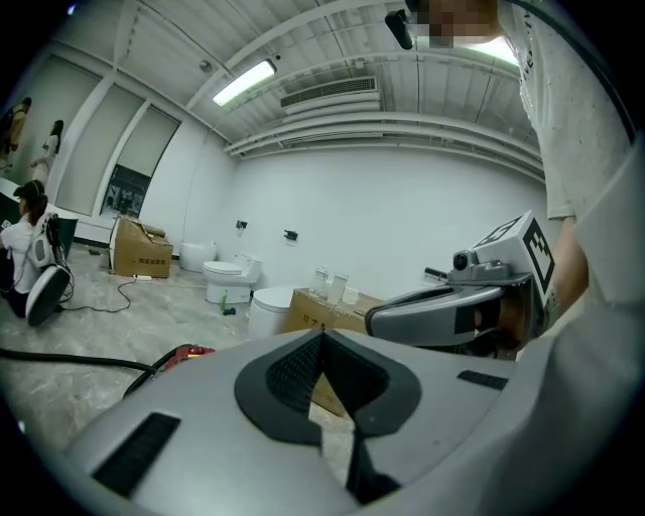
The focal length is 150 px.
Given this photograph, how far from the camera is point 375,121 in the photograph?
57.24 inches

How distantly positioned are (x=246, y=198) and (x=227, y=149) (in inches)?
53.31

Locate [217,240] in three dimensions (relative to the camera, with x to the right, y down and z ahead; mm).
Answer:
(-2225, -328, 2918)

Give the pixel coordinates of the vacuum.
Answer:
[185,353]

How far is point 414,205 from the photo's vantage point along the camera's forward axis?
1.455 metres

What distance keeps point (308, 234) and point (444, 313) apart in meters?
1.925

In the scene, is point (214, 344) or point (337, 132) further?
point (337, 132)

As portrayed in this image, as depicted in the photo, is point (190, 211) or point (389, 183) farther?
point (190, 211)

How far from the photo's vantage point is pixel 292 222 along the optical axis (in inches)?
82.57

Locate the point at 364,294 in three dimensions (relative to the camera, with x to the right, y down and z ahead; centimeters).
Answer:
(46.4, 41.4, 153.4)

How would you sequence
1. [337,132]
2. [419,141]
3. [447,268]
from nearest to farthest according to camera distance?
1. [447,268]
2. [419,141]
3. [337,132]

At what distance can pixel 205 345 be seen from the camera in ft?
2.939

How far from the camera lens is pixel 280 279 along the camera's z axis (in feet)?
6.799

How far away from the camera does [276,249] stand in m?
2.162

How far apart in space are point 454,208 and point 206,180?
4195 mm

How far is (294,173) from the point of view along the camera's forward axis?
2.205 m

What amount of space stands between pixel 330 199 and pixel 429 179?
1226 mm

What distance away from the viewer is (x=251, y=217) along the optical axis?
2500 mm
